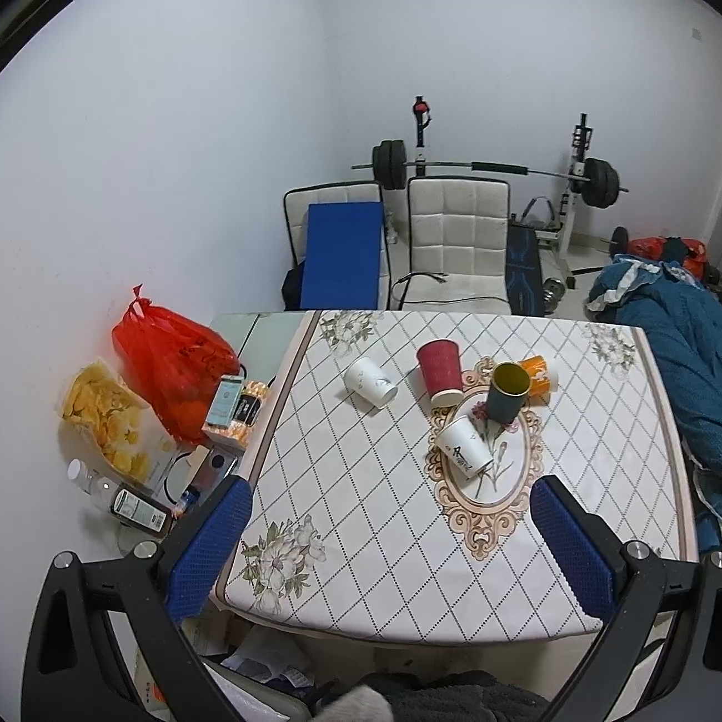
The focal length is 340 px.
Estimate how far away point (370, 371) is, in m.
0.63
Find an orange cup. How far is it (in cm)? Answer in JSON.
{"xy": [537, 375], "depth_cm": 58.6}
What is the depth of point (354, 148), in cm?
185.5
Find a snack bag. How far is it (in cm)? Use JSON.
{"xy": [104, 417], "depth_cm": 43.2}
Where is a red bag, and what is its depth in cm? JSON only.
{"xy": [170, 361], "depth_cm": 56.6}
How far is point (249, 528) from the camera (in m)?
0.52
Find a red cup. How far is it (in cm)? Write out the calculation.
Position in the image: (441, 367)
Edge pixels: (434, 340), (451, 406)
Apparent span = √((451 − 434)² + (406 − 340)²) = 68 px
Physical span ≈ 12.6 cm
Distance from the camera = focal length × physical span / apparent span = 340 × 12.6 / 68 = 63.0 cm
